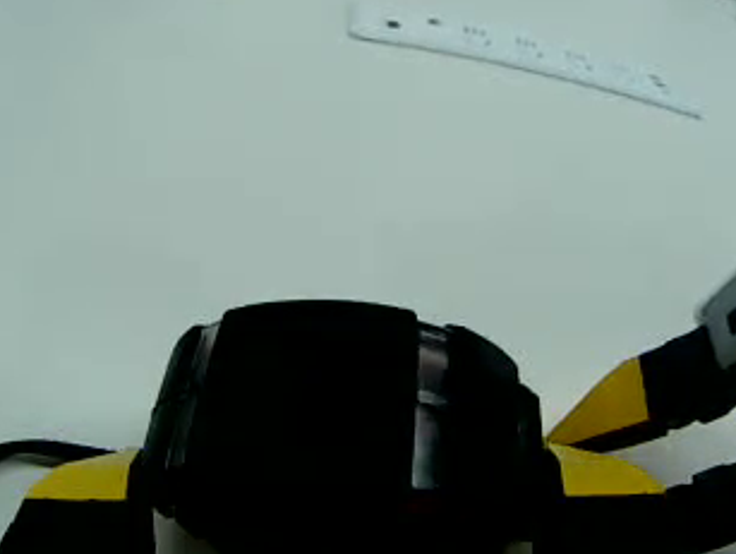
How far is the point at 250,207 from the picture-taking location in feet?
0.675

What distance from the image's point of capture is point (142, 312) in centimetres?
17.0

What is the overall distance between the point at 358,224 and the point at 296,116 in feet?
0.246

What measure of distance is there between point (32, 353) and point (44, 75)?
17.8 cm

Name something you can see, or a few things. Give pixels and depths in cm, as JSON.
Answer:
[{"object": "white desk", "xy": [113, 85], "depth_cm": 23.7}, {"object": "black tape measure", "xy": [348, 420], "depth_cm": 7.7}]

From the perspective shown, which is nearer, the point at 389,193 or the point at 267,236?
the point at 267,236

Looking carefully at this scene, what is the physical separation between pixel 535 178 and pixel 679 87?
0.253m

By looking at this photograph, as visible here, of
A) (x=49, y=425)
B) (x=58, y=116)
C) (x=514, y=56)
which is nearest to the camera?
(x=49, y=425)

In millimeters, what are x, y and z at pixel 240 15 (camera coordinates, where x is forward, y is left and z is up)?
(297, 85, 171)

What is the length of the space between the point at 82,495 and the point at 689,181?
13.79 inches

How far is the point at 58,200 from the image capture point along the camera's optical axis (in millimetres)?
189

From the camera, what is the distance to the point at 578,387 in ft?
0.602

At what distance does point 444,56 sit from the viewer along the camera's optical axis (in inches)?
12.12

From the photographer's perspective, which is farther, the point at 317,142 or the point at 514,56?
the point at 514,56

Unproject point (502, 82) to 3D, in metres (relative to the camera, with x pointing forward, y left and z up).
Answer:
(0.302, -0.087, 0.124)

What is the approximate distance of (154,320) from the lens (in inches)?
6.67

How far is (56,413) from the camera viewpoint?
0.466 ft

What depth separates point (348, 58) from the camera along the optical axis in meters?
0.284
